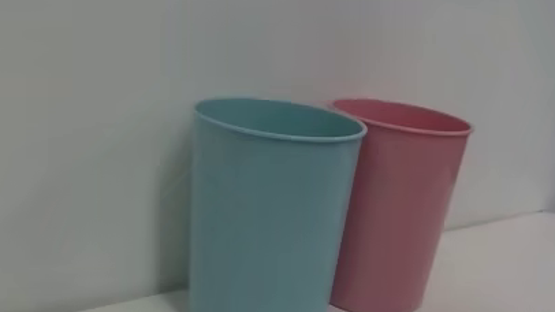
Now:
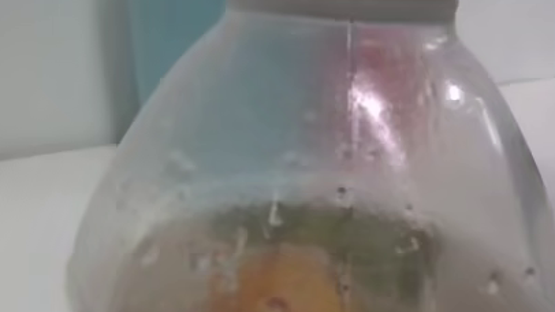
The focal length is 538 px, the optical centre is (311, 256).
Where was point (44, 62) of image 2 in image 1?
[109, 234]
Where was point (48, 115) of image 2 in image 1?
[106, 274]
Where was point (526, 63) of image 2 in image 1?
[510, 205]
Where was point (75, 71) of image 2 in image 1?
[134, 239]
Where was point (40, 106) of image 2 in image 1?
[101, 267]
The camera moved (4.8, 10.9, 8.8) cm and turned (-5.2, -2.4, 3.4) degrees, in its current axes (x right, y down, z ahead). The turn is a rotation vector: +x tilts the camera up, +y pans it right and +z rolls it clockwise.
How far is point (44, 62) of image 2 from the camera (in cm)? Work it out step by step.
Same point in image 1: (109, 234)
Lens distortion: small
Without the rotation = (109, 234) rotated by (5.2, 2.4, -3.4) degrees = (131, 197)
Parallax in y = 197 − 62 = 135 px
Pixels from centre = 197 − 256 = -59 px
Depth = (focal length × move down − pixels from centre × move ahead) / parallax = (538 × 10.9 − (-59) × 8.8) / 135 = (5864.2 − (-519.2)) / 135 = 6383.4 / 135 = 47.3 cm
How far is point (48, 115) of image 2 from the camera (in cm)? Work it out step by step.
Same point in image 1: (106, 274)
Lens distortion: small
Without the rotation = (106, 274) rotated by (5.2, 2.4, -3.4) degrees = (131, 237)
Parallax in y = 237 − 115 = 122 px
Pixels from centre = 237 − 256 = -19 px
Depth = (focal length × move down − pixels from centre × move ahead) / parallax = (538 × 10.9 − (-19) × 8.8) / 122 = (5864.2 − (-167.2)) / 122 = 6031.4 / 122 = 49.4 cm
